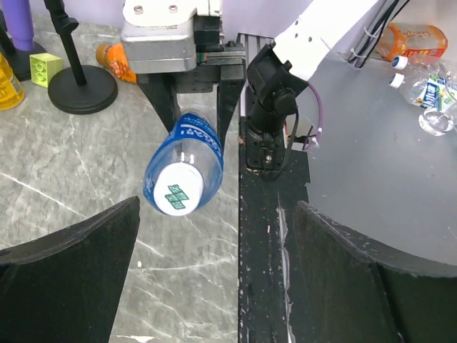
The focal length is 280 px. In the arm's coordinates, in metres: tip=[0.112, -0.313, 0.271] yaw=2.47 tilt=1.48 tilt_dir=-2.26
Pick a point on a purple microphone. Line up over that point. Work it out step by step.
Purple microphone: at (18, 21)
Spot straight below the gripper: (194, 296)
Gap right in the image ≈ -0.268 m
Gap up in the image ≈ 0.308 m
Image right, in the arm's axes = (cos(yaw), sin(yaw)) = (cos(2.47), sin(2.47)) = (-0.783, 0.622)
Image up, in the arm's axes = (-sin(yaw), cos(yaw)) = (-0.622, -0.783)
Move = gap right × image right + gap up × image up = -0.268 × (-0.783, 0.622) + 0.308 × (-0.622, -0.783) = (0.018, -0.408) m
Goal = tip + move = (0.112, -0.313) + (0.018, -0.408) = (0.130, -0.721) m
Distance to move = √(0.018² + (-0.408)²) = 0.408 m
Lined up before the move (within 0.02 m)? 0.408 ≥ 0.02, so no
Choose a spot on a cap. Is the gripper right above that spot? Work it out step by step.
Cap: at (178, 189)
Spot straight below the gripper: (194, 296)
Gap right in the image ≈ -0.022 m
Gap up in the image ≈ 0.020 m
Image right, in the arm's axes = (cos(yaw), sin(yaw)) = (cos(2.47), sin(2.47)) = (-0.783, 0.622)
Image up, in the arm's axes = (-sin(yaw), cos(yaw)) = (-0.622, -0.783)
Move = gap right × image right + gap up × image up = -0.022 × (-0.783, 0.622) + 0.020 × (-0.622, -0.783) = (0.005, -0.029) m
Goal = tip + move = (0.112, -0.313) + (0.005, -0.029) = (0.117, -0.342) m
Distance to move = √(0.005² + (-0.029)²) = 0.029 m
Lined up (within 0.02 m)? 0.029 ≥ 0.02, so no
